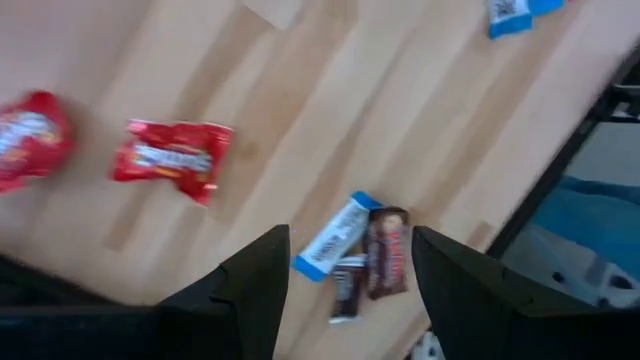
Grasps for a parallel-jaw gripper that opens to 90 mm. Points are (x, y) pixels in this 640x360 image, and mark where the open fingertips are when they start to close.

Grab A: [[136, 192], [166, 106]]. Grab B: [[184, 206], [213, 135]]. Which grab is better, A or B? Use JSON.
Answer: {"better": "A", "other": "slips"}

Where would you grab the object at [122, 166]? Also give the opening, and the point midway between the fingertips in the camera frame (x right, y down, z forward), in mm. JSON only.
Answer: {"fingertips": [[145, 188], [170, 112]], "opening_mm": 67, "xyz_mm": [-135, -26, 262]}

